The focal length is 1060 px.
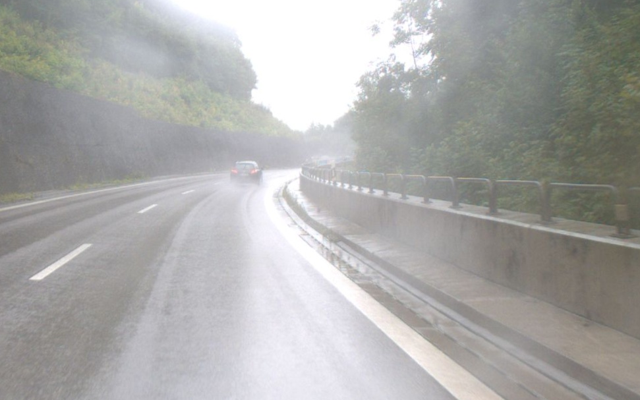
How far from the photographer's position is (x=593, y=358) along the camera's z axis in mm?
7877

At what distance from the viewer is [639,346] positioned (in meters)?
8.29

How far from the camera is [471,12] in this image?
46.5 m

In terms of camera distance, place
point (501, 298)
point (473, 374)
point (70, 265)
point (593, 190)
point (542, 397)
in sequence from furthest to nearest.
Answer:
point (593, 190) → point (70, 265) → point (501, 298) → point (473, 374) → point (542, 397)

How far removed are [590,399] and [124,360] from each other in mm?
3351

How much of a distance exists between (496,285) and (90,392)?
6.59 metres

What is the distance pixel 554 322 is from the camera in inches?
416

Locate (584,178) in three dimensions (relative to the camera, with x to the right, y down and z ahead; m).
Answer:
(4.75, -0.38, 19.90)

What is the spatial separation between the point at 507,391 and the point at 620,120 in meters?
12.5

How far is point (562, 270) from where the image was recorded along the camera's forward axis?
34.4 ft

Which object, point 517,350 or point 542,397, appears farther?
point 517,350

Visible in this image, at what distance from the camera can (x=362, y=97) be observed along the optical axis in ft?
165

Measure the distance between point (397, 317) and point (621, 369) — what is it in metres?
3.63

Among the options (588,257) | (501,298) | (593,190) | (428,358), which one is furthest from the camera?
(593,190)

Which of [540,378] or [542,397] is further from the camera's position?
[540,378]

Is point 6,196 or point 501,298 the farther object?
point 6,196

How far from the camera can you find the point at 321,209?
30617 millimetres

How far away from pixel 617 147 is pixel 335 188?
11783mm

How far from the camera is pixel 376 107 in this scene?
5091 centimetres

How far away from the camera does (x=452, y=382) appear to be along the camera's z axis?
7613mm

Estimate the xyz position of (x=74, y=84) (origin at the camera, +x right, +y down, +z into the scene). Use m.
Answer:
(-15.17, -6.80, 64.65)

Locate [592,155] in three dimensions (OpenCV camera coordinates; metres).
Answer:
(4.90, -0.78, 19.87)

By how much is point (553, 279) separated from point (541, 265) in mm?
392
